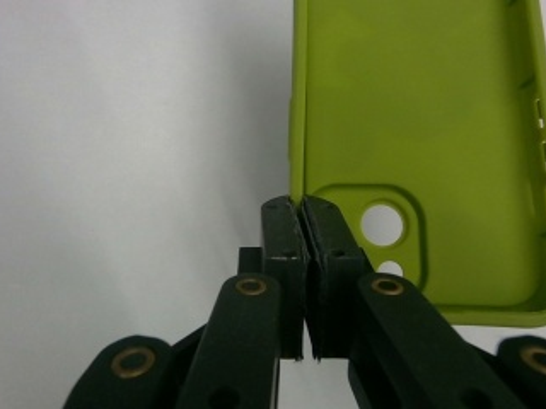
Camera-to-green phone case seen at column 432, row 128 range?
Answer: 98 mm.
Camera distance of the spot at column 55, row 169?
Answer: 145 mm.
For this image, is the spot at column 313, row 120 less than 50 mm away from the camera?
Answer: No.
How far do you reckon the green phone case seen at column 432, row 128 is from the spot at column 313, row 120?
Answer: 31 mm.
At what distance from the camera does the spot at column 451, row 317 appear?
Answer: 85 mm.
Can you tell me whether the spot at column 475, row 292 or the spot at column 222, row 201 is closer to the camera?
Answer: The spot at column 475, row 292.
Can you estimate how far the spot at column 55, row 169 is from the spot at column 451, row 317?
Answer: 146 mm.
